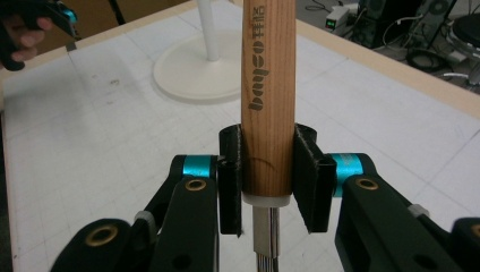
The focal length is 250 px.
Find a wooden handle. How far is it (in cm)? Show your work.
Position in the image: (268, 52)
Endpoints: (241, 98), (293, 98)
Apparent span = 293 - 241 = 52 px
Physical span: about 2.0 cm
Depth = focal length * physical span / apparent span = 250 * 2.0 / 52 = 9.6 cm
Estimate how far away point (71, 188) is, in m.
0.28
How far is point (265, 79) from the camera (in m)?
0.09
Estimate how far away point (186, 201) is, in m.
0.06
